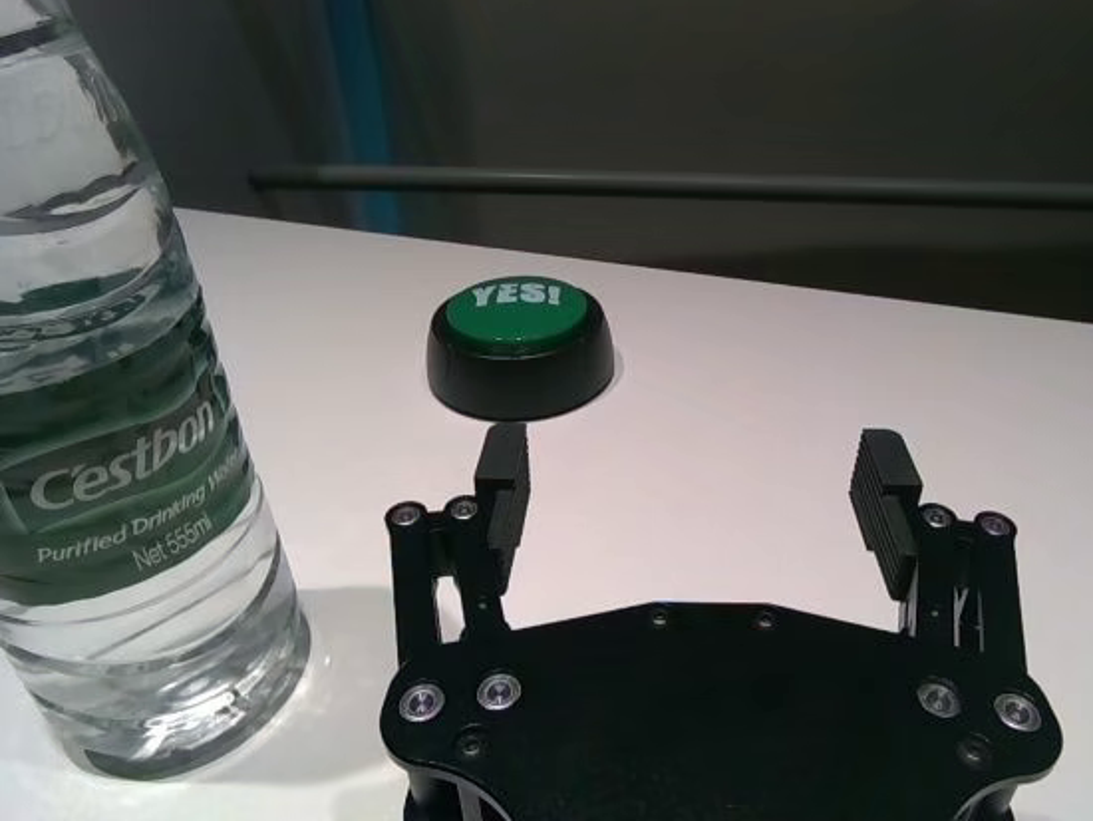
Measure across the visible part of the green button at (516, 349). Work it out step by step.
True span ≈ 8.3 cm
Opposite edges: (428, 349), (613, 349)
Apparent span = 613 - 428 = 185 px
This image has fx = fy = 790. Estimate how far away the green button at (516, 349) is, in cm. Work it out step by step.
Distance from the camera = focal length × true span / apparent span = 790 × 8.3 / 185 = 35.4 cm
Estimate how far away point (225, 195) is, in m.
0.75
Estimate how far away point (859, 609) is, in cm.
26.1
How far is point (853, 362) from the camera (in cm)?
38.9
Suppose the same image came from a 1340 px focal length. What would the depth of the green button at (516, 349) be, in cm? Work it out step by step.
Distance from the camera = focal length × true span / apparent span = 1340 × 8.3 / 185 = 60.1 cm
